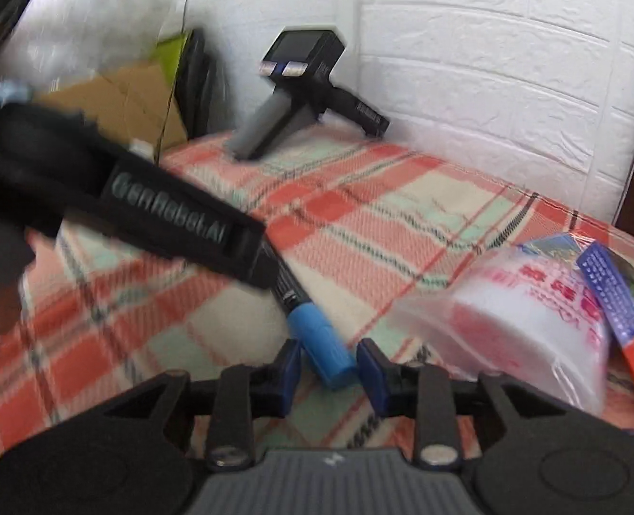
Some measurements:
How much farther than point column 440, row 507 is point column 450, row 175 from the camera (inches)? Answer in JSON.
Answer: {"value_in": 12.0}
depth from camera for point column 502, row 119
(Unit: inches) Answer in JSON.
Answer: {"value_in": 13.6}
Work out which of point column 594, row 292 and point column 577, row 85 is closer to the camera. Answer in JSON.
Answer: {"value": "point column 594, row 292"}
Say the depth of point column 244, row 97. (Unit: inches) Answer in JSON.
Answer: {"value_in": 24.1}
How far does point column 394, row 314 lie from the point of view of this shot (inches)? Answer in JSON.
Answer: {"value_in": 7.3}
